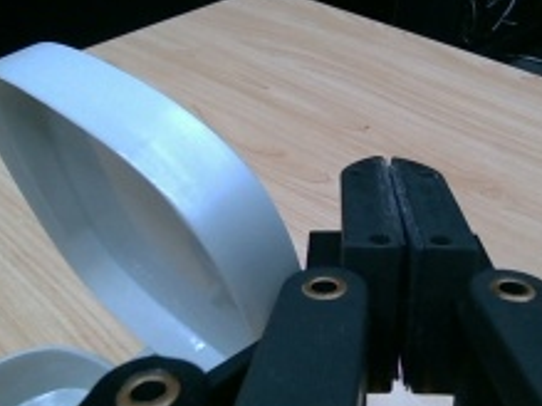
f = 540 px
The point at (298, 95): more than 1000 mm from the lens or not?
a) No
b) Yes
a)
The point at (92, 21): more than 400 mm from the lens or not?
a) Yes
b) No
a)
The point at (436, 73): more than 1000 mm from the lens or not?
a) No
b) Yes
a)
